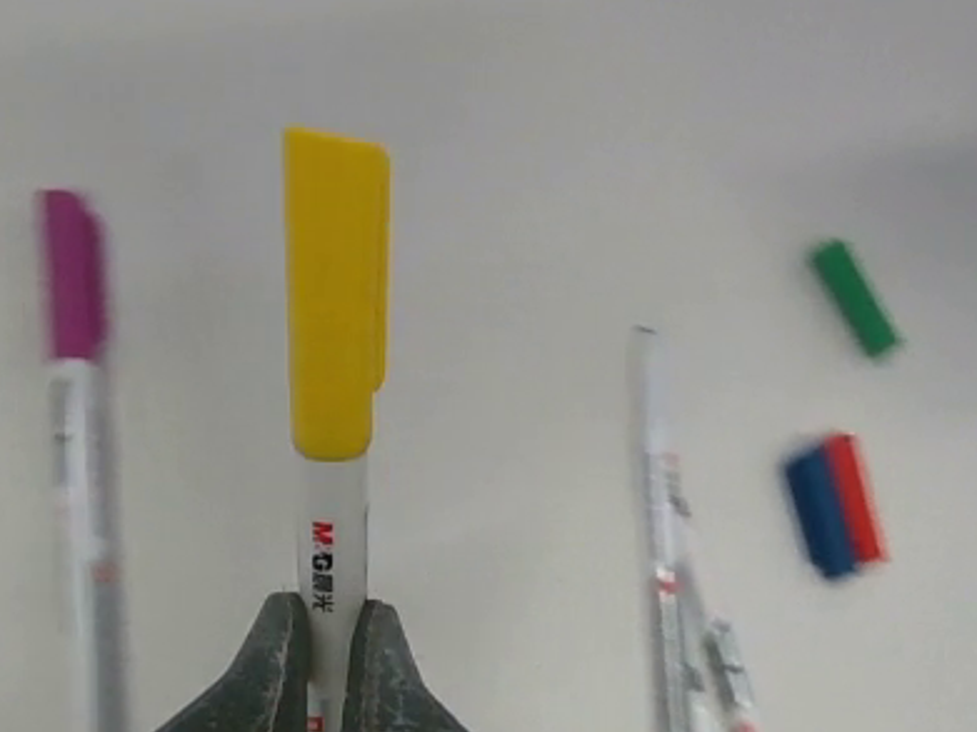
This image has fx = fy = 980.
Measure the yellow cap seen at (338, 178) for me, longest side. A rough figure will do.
about 0.04 metres
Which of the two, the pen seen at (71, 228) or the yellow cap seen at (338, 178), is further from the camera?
the pen
